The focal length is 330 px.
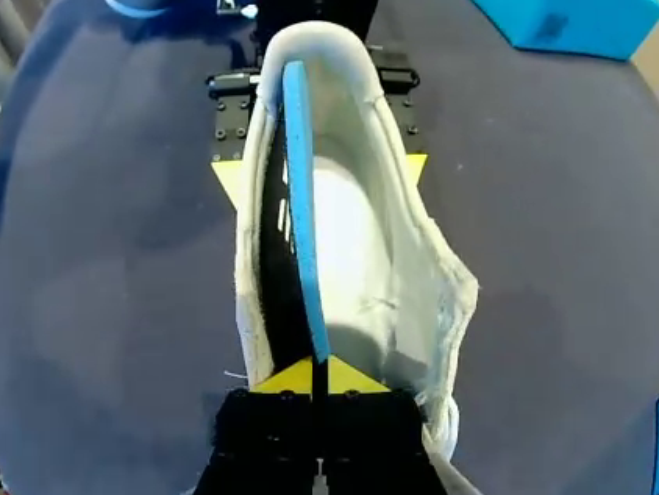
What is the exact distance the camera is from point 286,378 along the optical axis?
0.314 ft

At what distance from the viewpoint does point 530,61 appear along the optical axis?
26.9cm

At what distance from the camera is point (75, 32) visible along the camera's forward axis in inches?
10.90

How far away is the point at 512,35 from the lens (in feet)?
0.870

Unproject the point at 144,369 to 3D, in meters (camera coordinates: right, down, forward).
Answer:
(-0.121, 0.081, 0.181)

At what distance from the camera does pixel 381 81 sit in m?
0.184

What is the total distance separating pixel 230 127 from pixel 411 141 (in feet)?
0.348

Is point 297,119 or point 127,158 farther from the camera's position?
point 127,158

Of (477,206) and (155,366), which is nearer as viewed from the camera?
(155,366)

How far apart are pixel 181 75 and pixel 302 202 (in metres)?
0.239

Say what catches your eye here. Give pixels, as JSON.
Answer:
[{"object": "blue insole", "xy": [295, 213]}]

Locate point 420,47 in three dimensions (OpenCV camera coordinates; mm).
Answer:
(88, -189, 262)

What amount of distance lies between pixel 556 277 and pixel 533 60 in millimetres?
246

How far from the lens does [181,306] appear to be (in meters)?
0.194

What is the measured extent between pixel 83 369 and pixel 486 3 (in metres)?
0.532

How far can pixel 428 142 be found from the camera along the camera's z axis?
0.759 feet

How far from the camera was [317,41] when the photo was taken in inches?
4.14

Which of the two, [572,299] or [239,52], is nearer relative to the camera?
[572,299]
